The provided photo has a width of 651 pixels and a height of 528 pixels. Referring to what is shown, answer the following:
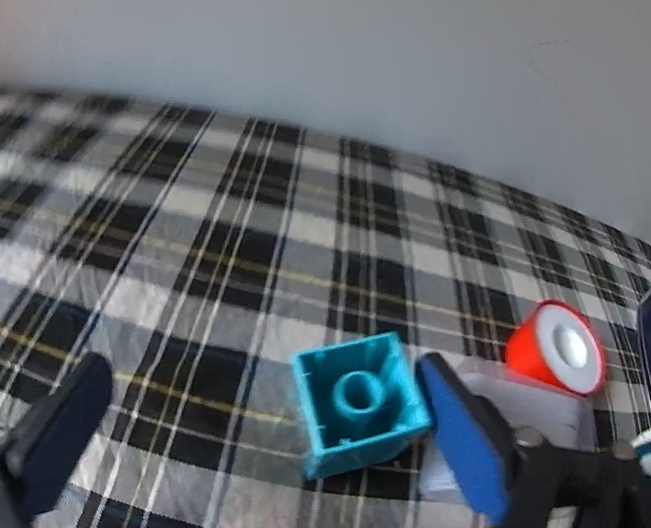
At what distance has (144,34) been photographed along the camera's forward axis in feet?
0.746

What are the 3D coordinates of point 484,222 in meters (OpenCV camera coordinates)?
(0.113, -0.028, 0.254)

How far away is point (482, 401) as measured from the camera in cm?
8.7

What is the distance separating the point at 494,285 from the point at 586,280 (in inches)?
4.22

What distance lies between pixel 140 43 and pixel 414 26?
0.664ft

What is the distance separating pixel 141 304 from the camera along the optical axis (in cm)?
14.6

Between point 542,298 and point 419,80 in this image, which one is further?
point 419,80

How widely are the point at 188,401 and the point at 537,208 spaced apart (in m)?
0.301

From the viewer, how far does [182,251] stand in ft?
0.561

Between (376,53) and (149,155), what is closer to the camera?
(149,155)

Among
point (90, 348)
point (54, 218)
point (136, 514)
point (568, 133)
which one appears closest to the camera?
point (136, 514)

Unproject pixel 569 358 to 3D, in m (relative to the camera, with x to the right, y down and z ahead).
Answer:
(0.125, 0.047, 0.162)

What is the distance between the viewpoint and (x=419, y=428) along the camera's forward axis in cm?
9.7

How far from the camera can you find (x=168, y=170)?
8.19 inches

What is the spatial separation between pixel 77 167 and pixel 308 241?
14.6 cm

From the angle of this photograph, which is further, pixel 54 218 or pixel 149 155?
pixel 149 155

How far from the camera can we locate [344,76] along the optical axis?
0.254 m

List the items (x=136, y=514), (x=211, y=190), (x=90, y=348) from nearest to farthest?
1. (x=136, y=514)
2. (x=90, y=348)
3. (x=211, y=190)

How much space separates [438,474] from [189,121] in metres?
0.260

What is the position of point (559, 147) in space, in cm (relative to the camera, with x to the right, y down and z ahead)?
(20.7, -9.6, 27.9)

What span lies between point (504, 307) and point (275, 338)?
13.1 centimetres

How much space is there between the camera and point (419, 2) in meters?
0.212

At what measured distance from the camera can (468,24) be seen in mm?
220
